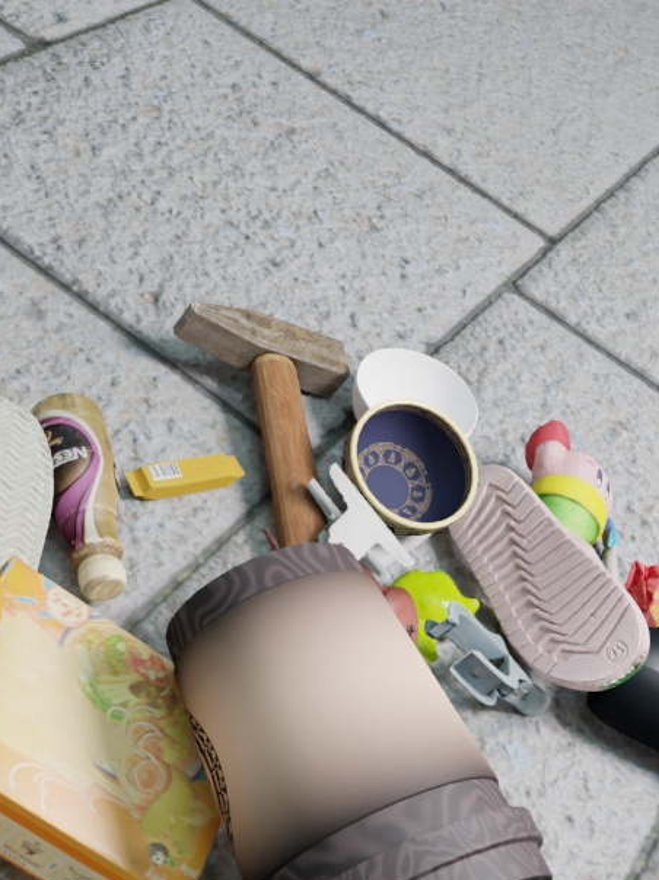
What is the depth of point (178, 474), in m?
1.049
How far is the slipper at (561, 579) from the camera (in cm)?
106.8
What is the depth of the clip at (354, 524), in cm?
102.8
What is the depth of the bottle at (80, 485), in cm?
98.1
